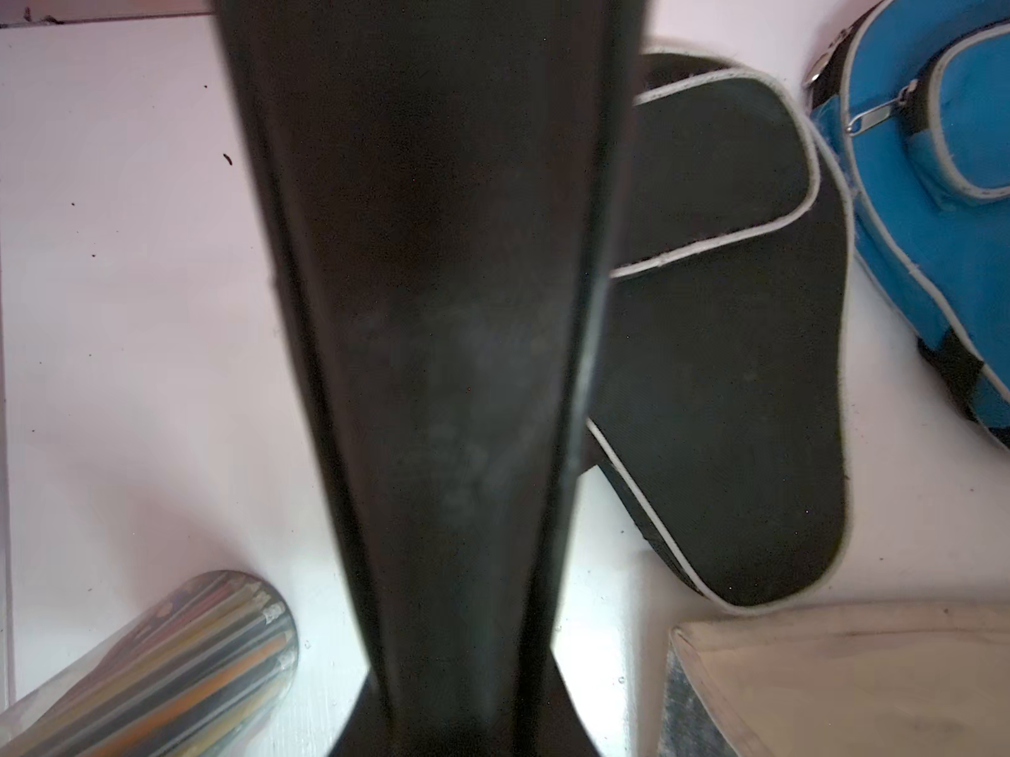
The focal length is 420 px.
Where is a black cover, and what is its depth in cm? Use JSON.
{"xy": [717, 408], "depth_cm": 22.6}
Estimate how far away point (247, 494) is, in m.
0.24
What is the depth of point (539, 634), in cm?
8.5
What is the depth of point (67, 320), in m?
0.25
